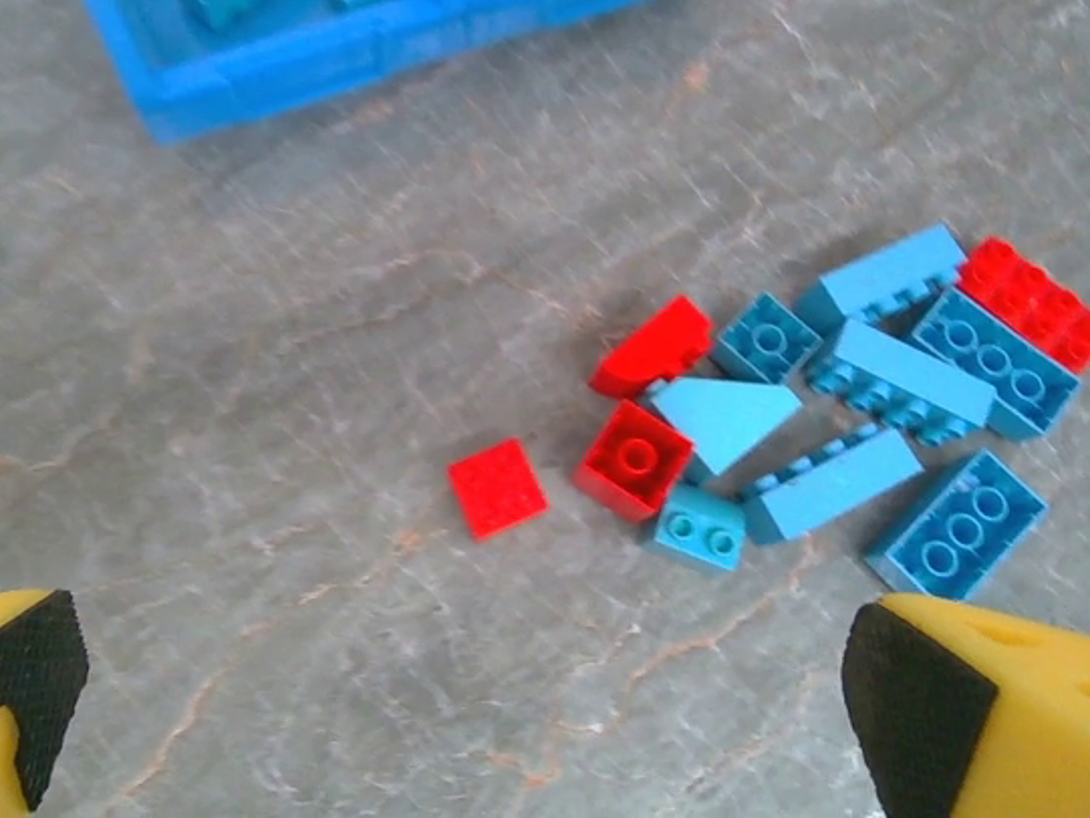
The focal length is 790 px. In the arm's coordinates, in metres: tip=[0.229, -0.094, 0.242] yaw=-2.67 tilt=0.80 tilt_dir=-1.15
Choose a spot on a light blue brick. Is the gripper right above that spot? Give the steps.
Light blue brick: at (889, 379)
Going straight down, the gripper lands at: (448, 628)
Error right in the picture ≈ 0.177 m
Error up in the picture ≈ 0.093 m
Picture right, in the arm's axes = (cos(yaw), sin(yaw)) = (cos(-2.67), sin(-2.67)) = (-0.891, -0.454)
Picture up, in the arm's axes = (-sin(yaw), cos(yaw)) = (0.454, -0.891)
Move = error right · picture right + error up · picture up = 0.177 · (-0.891, -0.454) + 0.093 · (0.454, -0.891) = (-0.115, -0.163) m
Goal = tip + move = (0.229, -0.094) + (-0.115, -0.163) = (0.114, -0.257) m
Length of the move = √((-0.115)² + (-0.163)²) = 0.199 m
Lined up (within 0.02 m)? 0.199 ≥ 0.02, so no
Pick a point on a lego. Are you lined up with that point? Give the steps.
Lego: at (978, 510)
Going straight down, the gripper lands at: (448, 628)
Error right in the picture ≈ 0.207 m
Error up in the picture ≈ 0.041 m
Picture right, in the arm's axes = (cos(yaw), sin(yaw)) = (cos(-2.67), sin(-2.67)) = (-0.891, -0.454)
Picture up, in the arm's axes = (-sin(yaw), cos(yaw)) = (0.454, -0.891)
Move = error right · picture right + error up · picture up = 0.207 · (-0.891, -0.454) + 0.041 · (0.454, -0.891) = (-0.166, -0.131) m
Goal = tip + move = (0.229, -0.094) + (-0.166, -0.131) = (0.063, -0.225) m
Length of the move = √((-0.166)² + (-0.131)²) = 0.211 m
Lined up (within 0.02 m)? 0.211 ≥ 0.02, so no
